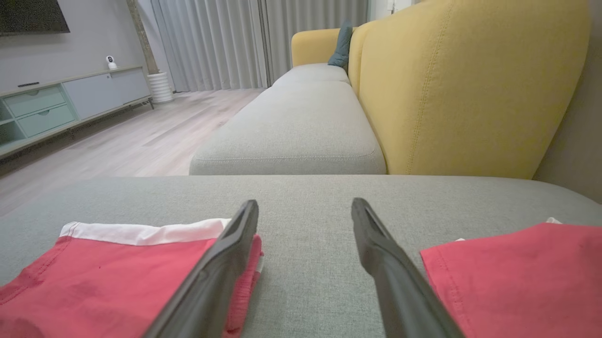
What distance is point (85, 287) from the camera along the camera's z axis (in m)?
0.218

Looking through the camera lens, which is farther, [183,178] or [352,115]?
[352,115]

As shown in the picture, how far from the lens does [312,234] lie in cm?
29.2

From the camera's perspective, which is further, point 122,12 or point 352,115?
point 122,12

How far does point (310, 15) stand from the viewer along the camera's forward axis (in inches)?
121.72

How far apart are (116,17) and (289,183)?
3658mm

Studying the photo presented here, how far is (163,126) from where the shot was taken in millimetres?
2185

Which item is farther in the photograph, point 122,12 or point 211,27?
point 211,27

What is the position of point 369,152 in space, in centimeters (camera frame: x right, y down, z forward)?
(18.2, -9.4, 61.8)

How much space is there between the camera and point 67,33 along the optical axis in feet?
6.848

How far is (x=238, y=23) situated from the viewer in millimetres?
3203

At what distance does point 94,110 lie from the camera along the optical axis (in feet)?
6.850

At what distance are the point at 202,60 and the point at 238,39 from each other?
67.2 centimetres

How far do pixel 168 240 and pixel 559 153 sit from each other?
0.725m

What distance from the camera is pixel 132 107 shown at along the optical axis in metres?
2.940

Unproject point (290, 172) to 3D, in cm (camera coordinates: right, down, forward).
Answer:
(-2.8, -4.1, 61.3)

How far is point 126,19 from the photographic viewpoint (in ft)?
8.968

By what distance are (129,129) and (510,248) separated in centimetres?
272.5

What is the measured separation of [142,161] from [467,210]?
174.0 centimetres

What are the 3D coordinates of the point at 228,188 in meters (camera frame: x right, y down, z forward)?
(-0.133, 0.002, 0.422)

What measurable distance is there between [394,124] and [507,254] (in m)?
0.448

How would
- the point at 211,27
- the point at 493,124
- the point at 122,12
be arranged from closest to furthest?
1. the point at 493,124
2. the point at 122,12
3. the point at 211,27

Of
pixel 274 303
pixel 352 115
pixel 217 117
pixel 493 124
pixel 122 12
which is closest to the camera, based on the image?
pixel 274 303
